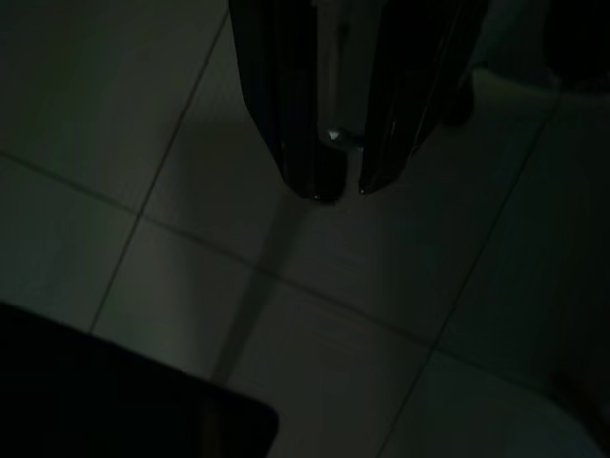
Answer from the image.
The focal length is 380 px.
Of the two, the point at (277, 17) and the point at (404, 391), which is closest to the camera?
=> the point at (277, 17)
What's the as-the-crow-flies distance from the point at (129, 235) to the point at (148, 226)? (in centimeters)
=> approx. 3.7cm
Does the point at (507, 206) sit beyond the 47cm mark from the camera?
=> yes
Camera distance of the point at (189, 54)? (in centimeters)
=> approx. 62.2cm
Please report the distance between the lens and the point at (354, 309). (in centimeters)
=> approx. 69.5cm
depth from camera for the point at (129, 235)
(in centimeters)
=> approx. 66.3cm
